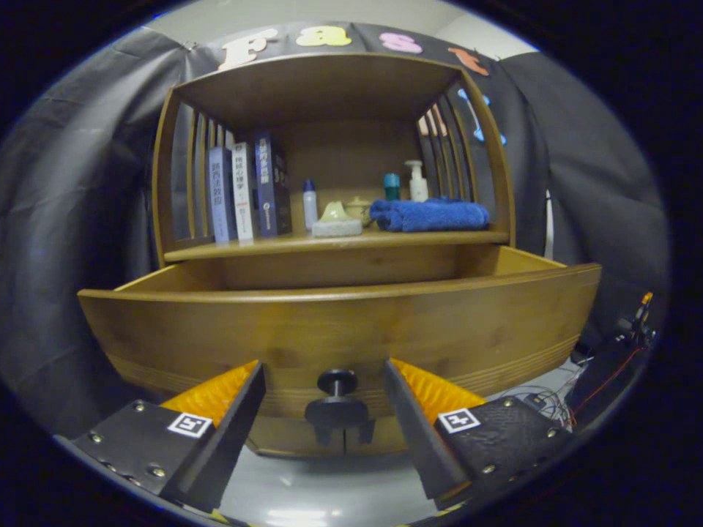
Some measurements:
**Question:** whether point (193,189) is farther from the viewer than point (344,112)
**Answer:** No

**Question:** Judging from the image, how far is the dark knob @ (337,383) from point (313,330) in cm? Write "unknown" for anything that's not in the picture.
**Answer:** 4.5

